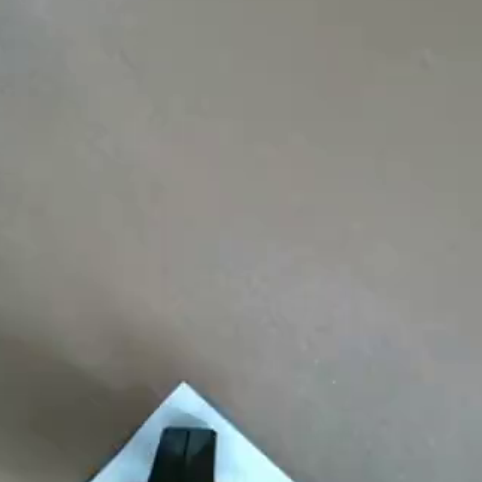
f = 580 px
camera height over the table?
15.1 centimetres.
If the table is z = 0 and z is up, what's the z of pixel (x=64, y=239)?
0.0 centimetres.
